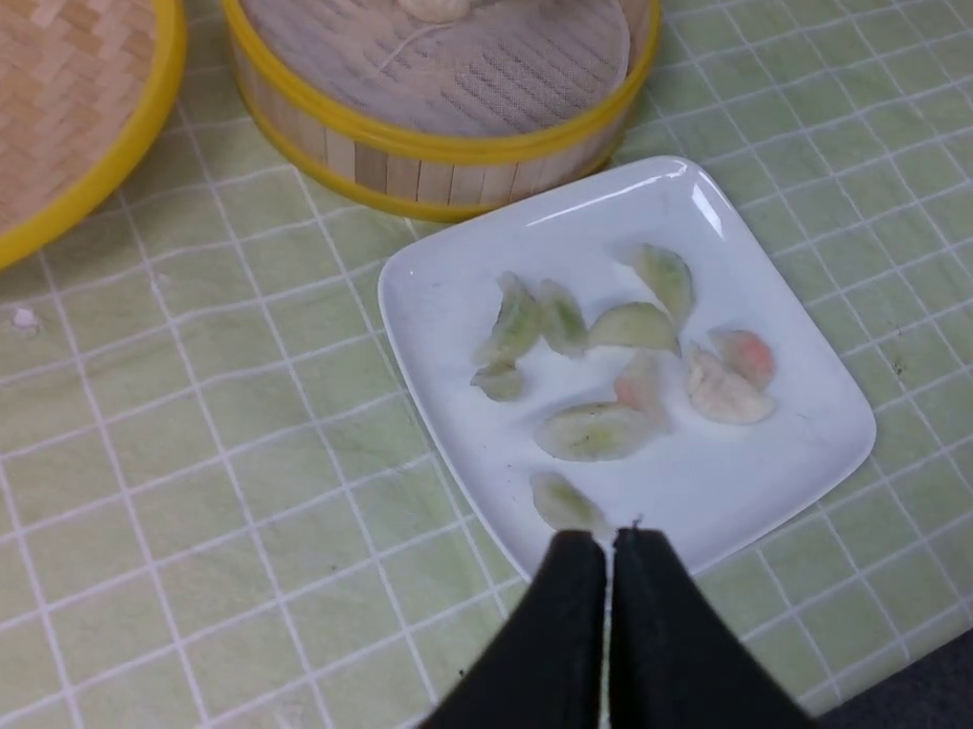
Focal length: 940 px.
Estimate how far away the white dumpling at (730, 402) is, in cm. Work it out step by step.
True size ≈ 4.8 cm
Edge pixels: (688, 371), (756, 421)
Size in the image = √((756 - 688)² + (421 - 371)²) = 84 px
Depth = focal length × true size / size in the image = 940 × 4.8 / 84 = 53.7 cm
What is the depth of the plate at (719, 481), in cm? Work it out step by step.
True size ≈ 23.6 cm
Edge pixels: (516, 203), (730, 553)
Size in the image = √((730 - 516)² + (553 - 203)²) = 410 px
Depth = focal length × true size / size in the image = 940 × 23.6 / 410 = 54.1 cm
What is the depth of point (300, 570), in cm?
46.7
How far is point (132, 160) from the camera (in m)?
0.459
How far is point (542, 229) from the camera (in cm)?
56.9
